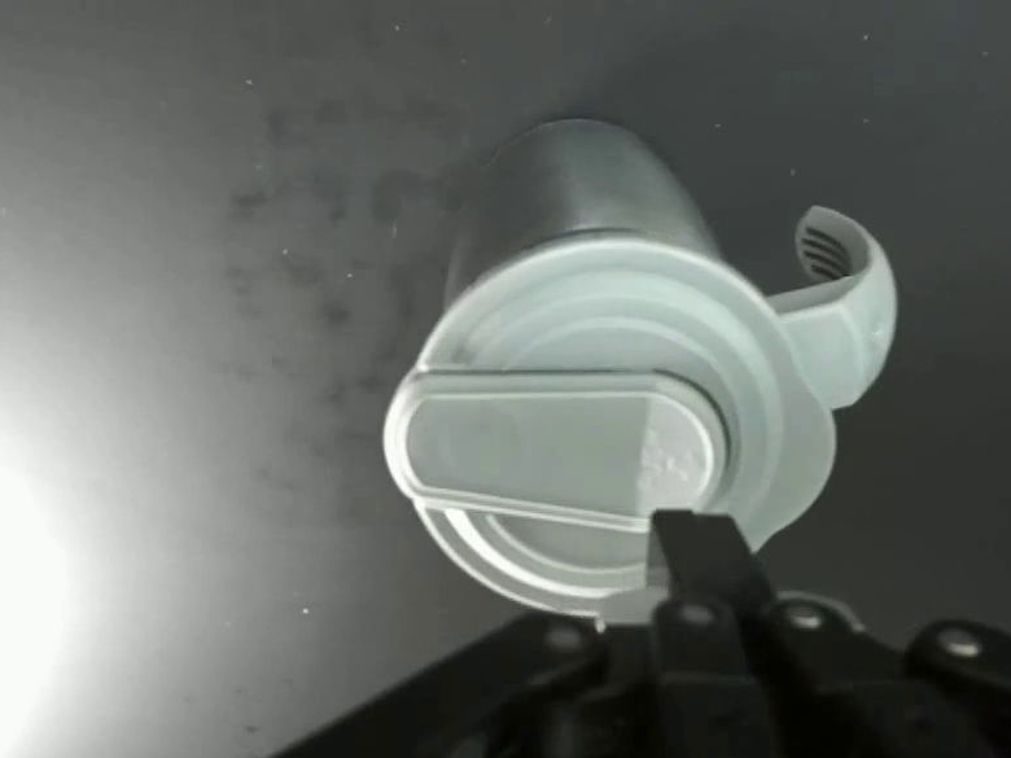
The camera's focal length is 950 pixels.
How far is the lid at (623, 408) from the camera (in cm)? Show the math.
True size ≈ 8.5 cm
Edge pixels: (422, 519), (776, 324)
Size in the image = sqrt((776 - 422)^2 + (519 - 324)^2) = 404 px
Depth = focal length * true size / size in the image = 950 * 8.5 / 404 = 20.0 cm
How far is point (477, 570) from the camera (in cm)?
21.1
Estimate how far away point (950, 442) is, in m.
0.46
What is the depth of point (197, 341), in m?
0.44
